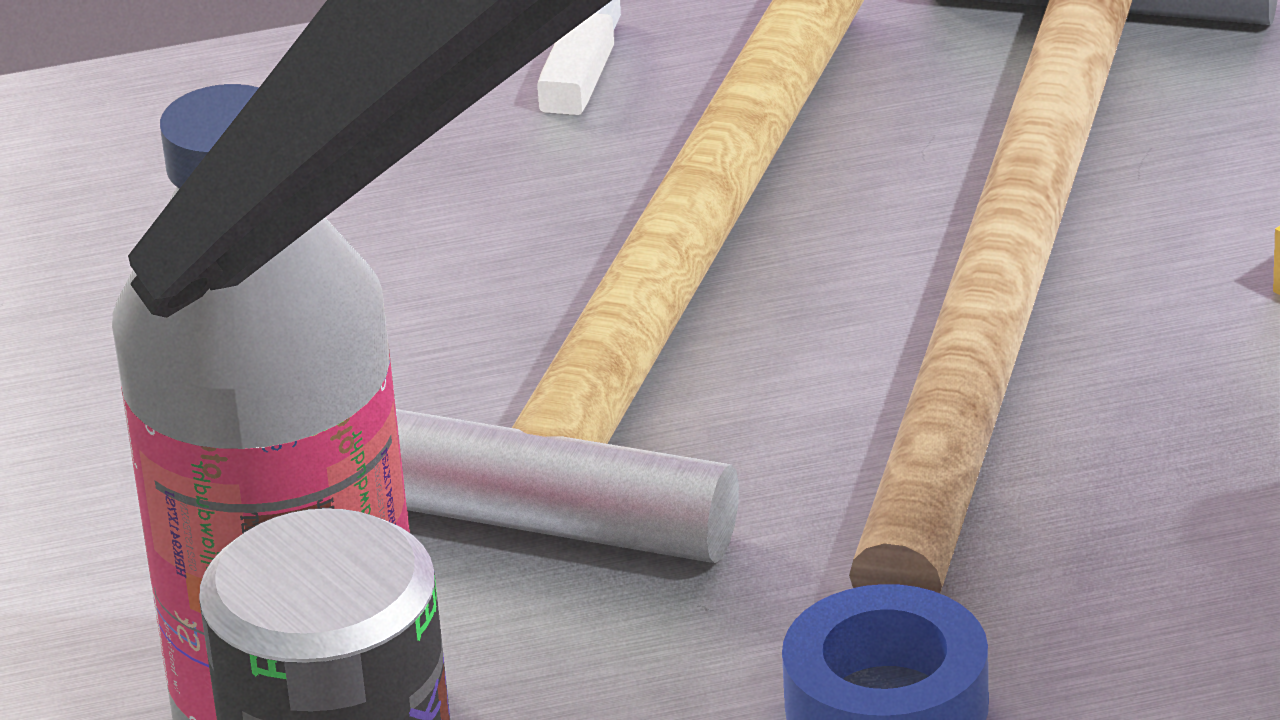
the surface at (951, 560) vs the plug at (578, 63), which is further away
Answer:
The plug at (578, 63).
At what distance from the camera does the hammer at (627, 335) appear? Report lengths in feet.
Answer:
4.2 ft.
Give me the depth of the surface at (310, 70). Report lengths in feet.
Answer:
2.4 ft.
i need the depth for the surface at (1221, 500)
Report lengths in feet.
Answer:
4.1 ft.
